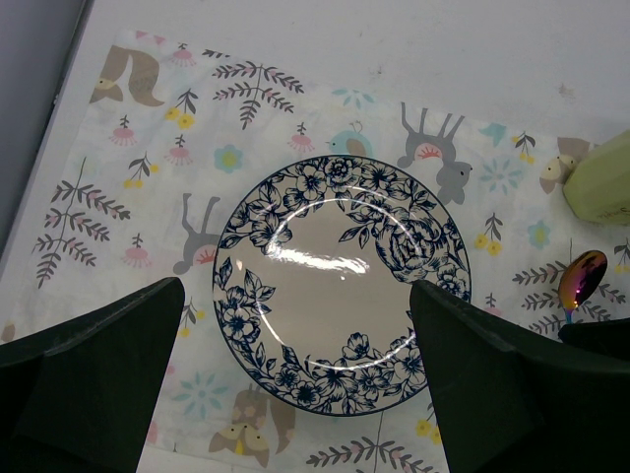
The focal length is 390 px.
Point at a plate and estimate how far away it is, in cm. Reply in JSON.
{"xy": [325, 246], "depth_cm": 33.6}
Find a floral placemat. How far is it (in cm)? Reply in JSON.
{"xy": [187, 125], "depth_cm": 35.2}
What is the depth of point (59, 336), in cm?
8.7
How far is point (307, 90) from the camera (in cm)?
36.5
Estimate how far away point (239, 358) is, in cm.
30.2
